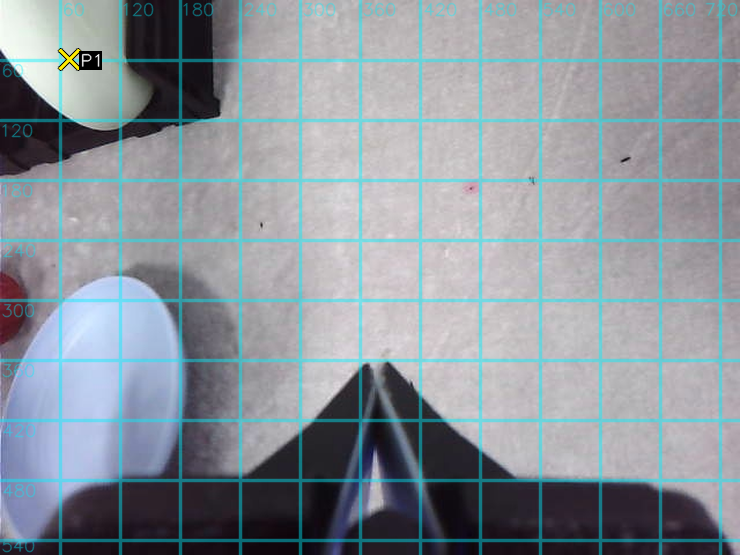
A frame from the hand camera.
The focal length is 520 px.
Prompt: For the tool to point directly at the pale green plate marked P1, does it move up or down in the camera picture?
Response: Up.

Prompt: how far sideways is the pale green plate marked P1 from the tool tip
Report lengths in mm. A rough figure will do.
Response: Left by 181 millimeters.

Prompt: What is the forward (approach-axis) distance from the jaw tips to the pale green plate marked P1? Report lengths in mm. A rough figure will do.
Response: 217 millimeters.

